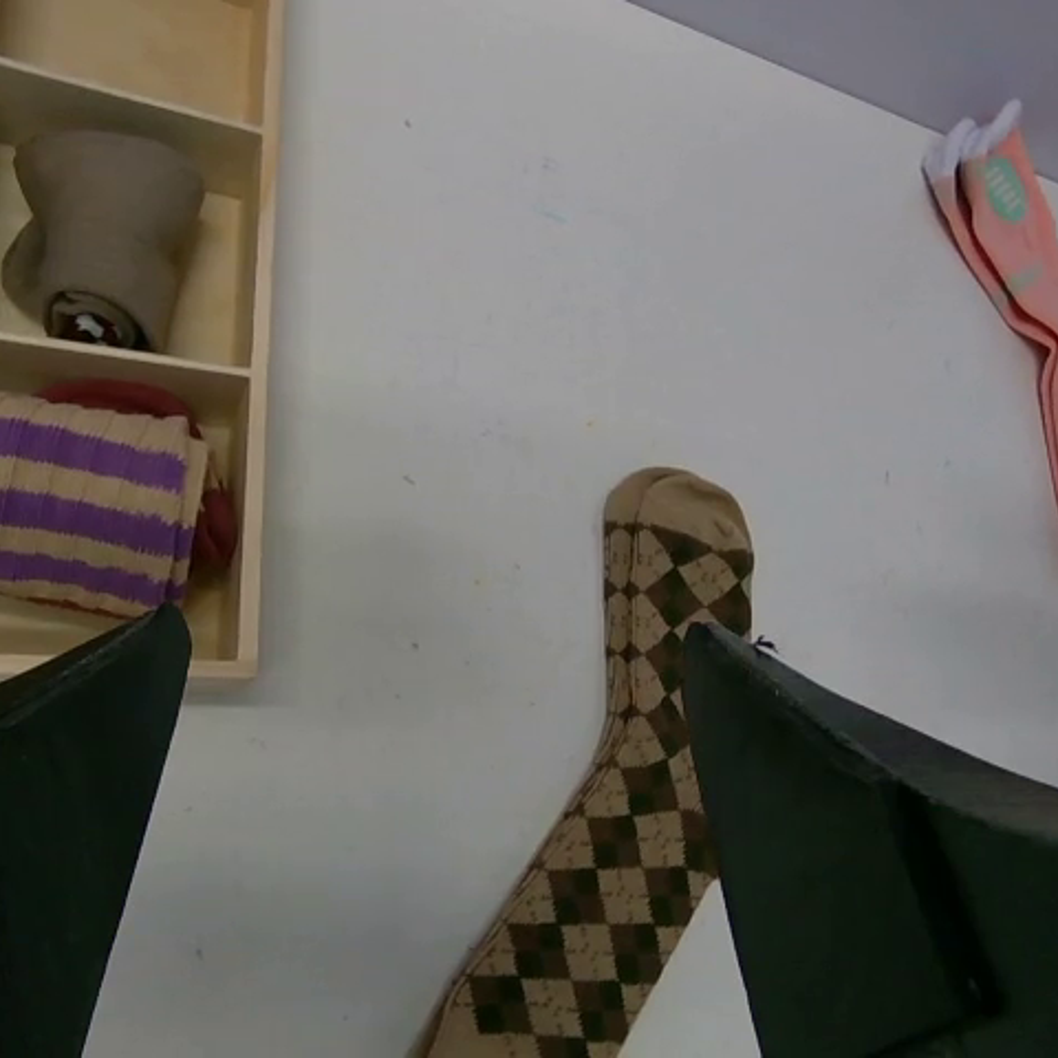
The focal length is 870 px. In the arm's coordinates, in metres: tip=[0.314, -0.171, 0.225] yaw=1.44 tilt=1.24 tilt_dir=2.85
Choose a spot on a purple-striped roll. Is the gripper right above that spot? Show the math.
Purple-striped roll: pixel (54, 499)
Going straight down, the gripper lands at: (212, 737)
Error right in the image ≈ -0.067 m
Error up in the image ≈ 0.064 m
Image right, in the arm's axes = (cos(yaw), sin(yaw)) = (cos(1.44), sin(1.44)) = (0.130, 0.991)
Image up, in the arm's axes = (-sin(yaw), cos(yaw)) = (-0.991, 0.130)
Move = error right × image right + error up × image up = -0.067 × (0.130, 0.991) + 0.064 × (-0.991, 0.130) = (-0.072, -0.058) m
Goal = tip + move = (0.314, -0.171) + (-0.072, -0.058) = (0.242, -0.229) m
Distance to move = √((-0.072)² + (-0.058)²) = 0.092 m
Lined up (within 0.02 m)? 0.092 ≥ 0.02, so no
